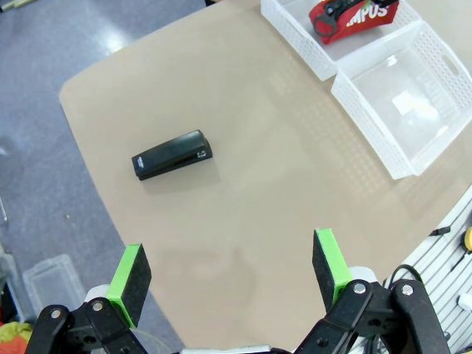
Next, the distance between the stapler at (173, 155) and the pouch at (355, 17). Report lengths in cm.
The pouch at (355, 17) lies at a distance from the stapler at (173, 155) of about 41.7 centimeters.
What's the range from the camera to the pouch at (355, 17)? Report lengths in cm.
Looking through the camera, the pouch at (355, 17) is about 47.2 centimeters away.
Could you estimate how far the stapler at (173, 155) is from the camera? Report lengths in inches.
The distance between the lens and the stapler at (173, 155) is 16.9 inches.
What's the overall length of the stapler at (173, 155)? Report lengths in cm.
In the real world, the longest dimension of the stapler at (173, 155) is about 11.5 centimeters.
